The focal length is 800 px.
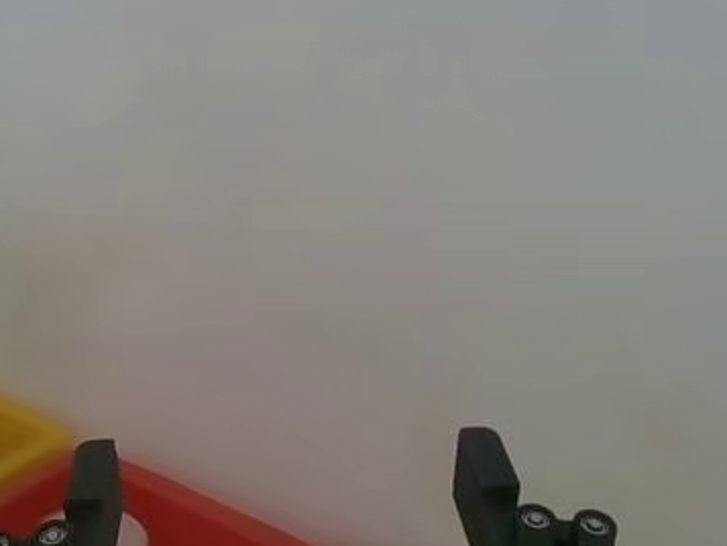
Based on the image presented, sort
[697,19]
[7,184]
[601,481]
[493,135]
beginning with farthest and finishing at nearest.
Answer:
[7,184] → [601,481] → [493,135] → [697,19]

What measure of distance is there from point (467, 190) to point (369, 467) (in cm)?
14.8

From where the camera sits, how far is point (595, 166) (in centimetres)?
33.1

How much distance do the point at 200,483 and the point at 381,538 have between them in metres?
0.105

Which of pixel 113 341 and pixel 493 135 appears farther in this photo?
pixel 113 341

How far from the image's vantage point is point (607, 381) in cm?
35.3

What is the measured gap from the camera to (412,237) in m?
0.366

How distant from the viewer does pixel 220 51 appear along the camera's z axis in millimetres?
372

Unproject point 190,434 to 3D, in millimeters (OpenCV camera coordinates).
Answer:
(-96, 90, 433)

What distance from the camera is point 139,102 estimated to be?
39.4 centimetres

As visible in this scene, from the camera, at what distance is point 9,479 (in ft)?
1.256

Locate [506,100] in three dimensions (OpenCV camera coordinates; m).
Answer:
(0.057, -0.070, 0.336)

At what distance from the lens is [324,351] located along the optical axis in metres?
0.395

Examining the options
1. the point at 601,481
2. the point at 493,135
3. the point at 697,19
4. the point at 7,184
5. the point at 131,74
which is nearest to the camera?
the point at 697,19

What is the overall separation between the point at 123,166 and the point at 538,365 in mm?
227

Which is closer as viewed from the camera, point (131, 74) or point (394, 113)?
point (394, 113)

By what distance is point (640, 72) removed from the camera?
31.7cm

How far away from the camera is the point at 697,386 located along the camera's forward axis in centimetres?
34.2

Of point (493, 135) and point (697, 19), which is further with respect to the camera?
point (493, 135)

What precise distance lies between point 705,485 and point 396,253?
6.36 inches

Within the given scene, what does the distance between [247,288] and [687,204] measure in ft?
0.654

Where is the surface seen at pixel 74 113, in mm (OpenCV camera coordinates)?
(-153, -85, 409)

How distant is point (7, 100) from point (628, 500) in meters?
0.371
